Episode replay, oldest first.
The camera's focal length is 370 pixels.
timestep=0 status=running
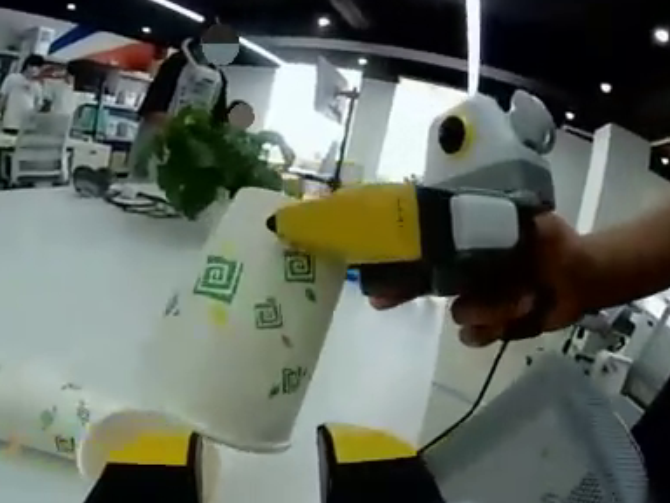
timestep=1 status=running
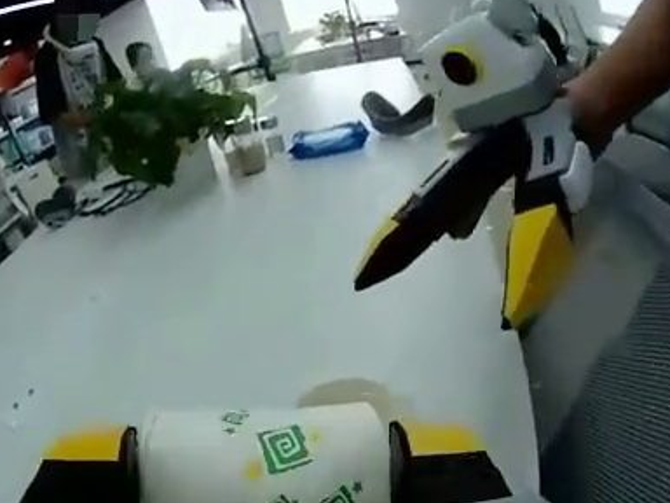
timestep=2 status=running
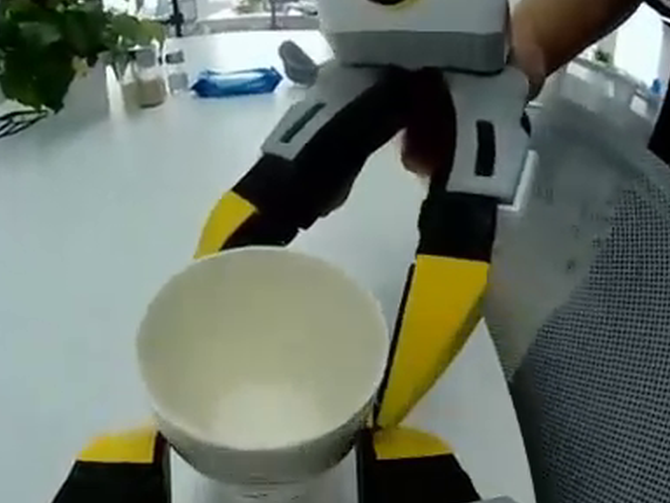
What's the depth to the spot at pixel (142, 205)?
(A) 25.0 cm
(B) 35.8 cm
(B) 35.8 cm
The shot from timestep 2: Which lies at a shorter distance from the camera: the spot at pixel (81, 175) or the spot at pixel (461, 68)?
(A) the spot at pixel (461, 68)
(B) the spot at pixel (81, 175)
(A) the spot at pixel (461, 68)
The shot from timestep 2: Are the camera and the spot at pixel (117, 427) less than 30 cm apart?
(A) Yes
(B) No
(A) Yes
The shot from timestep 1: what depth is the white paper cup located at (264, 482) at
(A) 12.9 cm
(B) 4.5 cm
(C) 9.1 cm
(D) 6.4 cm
(C) 9.1 cm
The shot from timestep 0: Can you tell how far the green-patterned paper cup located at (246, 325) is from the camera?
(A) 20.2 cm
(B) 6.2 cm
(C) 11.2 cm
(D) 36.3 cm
(C) 11.2 cm
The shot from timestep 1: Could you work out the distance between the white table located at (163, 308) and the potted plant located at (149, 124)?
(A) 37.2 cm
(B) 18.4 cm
(A) 37.2 cm
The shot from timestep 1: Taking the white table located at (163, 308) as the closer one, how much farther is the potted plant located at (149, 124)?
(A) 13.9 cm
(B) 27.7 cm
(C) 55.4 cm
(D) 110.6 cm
(A) 13.9 cm
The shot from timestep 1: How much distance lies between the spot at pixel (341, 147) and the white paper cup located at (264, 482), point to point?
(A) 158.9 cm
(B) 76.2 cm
(B) 76.2 cm
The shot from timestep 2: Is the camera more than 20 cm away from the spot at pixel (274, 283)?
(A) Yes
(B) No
(B) No
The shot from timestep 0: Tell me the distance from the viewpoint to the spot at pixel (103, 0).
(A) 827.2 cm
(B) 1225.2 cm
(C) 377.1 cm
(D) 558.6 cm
(C) 377.1 cm
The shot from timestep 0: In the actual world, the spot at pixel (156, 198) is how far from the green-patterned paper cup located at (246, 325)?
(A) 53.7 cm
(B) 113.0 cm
(B) 113.0 cm
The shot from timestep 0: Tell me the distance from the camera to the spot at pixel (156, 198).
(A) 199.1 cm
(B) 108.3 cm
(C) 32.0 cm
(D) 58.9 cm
(B) 108.3 cm
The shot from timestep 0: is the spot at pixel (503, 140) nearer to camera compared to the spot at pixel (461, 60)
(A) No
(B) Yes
(B) Yes
